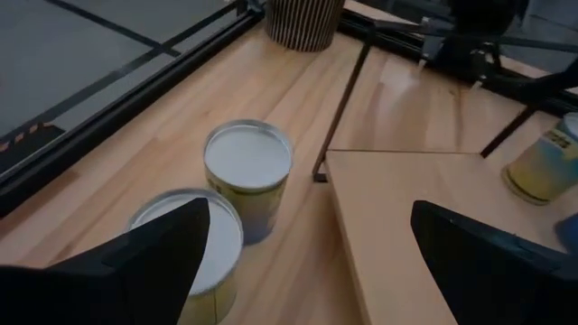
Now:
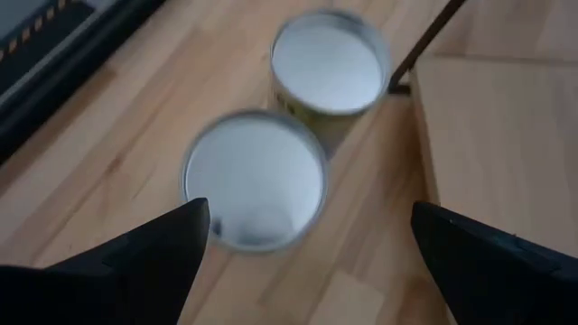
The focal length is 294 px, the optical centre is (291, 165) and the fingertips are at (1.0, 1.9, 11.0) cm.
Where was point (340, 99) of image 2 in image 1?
[256, 179]
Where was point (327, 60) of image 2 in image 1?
[248, 154]
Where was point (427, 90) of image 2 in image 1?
[336, 175]
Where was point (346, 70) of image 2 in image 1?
[262, 160]
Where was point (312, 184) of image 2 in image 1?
[235, 243]
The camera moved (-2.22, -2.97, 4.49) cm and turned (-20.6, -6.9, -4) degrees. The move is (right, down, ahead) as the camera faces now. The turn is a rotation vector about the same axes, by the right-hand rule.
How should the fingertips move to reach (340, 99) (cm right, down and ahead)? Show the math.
Same point in image 1: (256, 179)
Lens distortion: small
Corrected for the turn = (256, 179) rotated by (20.6, 6.9, 4) degrees = (294, 69)
Disparity in x = 294 - 340 = -46 px
Pixels from centre = 294 - 291 = 3 px
Depth = (focal length * move right - pixels from centre * move ahead) / disparity = (294 * (-2.22) - 3 * 4.49) / (-46) = (-652.68 - 13.47) / (-46) = -666.15 / (-46) = 14.5 cm
Right of the camera = (x - centre x) * depth / focal length = (340 - 291) * 14.5 / 294 = 2.4 cm
Down from the camera = (y - centre y) * depth / focal length = (99 - 165) * 14.5 / 294 = -3.3 cm
Offset = (right, down, depth) - fingertips = (2.4, -3.3, 14.5) - (1.0, 1.9, 11.0) = (1.4, -5.2, 3.5) cm
Would closing now pinch that exact spot? no
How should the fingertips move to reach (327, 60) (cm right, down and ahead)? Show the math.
Same point in image 1: (248, 154)
Lens distortion: small
Corrected for the turn = (248, 154) rotated by (20.6, 6.9, 4) degrees = (287, 40)
Disparity in x = 287 - 327 = -40 px
Pixels from centre = 287 - 291 = -4 px
Depth = (focal length * move right - pixels from centre * move ahead) / disparity = (294 * (-2.22) - (-4) * 4.49) / (-40) = (-652.68 - (-17.96)) / (-40) = -634.72 / (-40) = 15.9 cm
Right of the camera = (x - centre x) * depth / focal length = (327 - 291) * 15.9 / 294 = 1.9 cm
Down from the camera = (y - centre y) * depth / focal length = (60 - 165) * 15.9 / 294 = -5.7 cm
Offset = (right, down, depth) - fingertips = (1.9, -5.7, 15.9) - (1.0, 1.9, 11.0) = (0.9, -7.6, 4.9) cm
Would closing now pinch that exact spot? no
